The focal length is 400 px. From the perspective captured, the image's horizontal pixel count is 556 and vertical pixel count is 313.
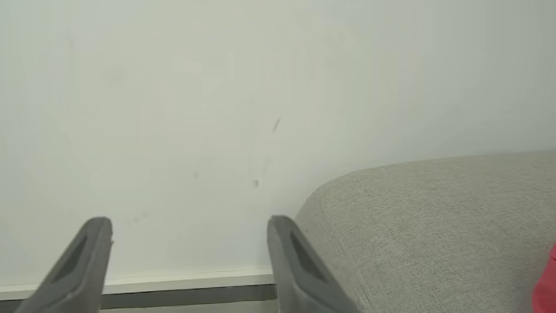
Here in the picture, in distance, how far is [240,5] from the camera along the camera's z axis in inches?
19.77

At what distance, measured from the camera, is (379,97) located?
22.56 inches

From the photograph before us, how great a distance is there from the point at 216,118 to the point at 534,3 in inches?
16.07

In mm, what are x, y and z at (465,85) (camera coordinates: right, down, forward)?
(241, -90, 583)

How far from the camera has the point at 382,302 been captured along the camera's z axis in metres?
0.299

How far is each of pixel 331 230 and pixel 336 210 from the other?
0.026 m

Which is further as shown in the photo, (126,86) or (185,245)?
(185,245)

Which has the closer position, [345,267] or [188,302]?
[345,267]

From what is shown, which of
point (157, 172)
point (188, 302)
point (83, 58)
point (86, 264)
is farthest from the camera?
point (188, 302)

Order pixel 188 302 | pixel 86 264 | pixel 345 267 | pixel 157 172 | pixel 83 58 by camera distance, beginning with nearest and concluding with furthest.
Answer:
pixel 86 264, pixel 345 267, pixel 83 58, pixel 157 172, pixel 188 302

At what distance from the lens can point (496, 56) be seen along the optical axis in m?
0.573

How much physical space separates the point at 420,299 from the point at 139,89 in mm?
415

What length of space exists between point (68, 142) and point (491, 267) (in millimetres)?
516

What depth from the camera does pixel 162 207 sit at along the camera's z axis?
592mm

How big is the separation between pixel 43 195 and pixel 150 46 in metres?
0.285

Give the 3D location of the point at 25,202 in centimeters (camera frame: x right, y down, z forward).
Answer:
(-39.5, 6.7, 55.8)

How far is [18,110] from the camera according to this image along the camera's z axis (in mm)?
506

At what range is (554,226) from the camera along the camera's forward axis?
331 mm

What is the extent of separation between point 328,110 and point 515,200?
0.856ft

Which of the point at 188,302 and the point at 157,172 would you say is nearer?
the point at 157,172

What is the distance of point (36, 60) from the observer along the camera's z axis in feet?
1.597

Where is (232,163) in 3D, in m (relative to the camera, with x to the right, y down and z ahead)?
(-0.066, 0.008, 0.580)

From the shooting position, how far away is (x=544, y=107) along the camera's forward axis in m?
0.612
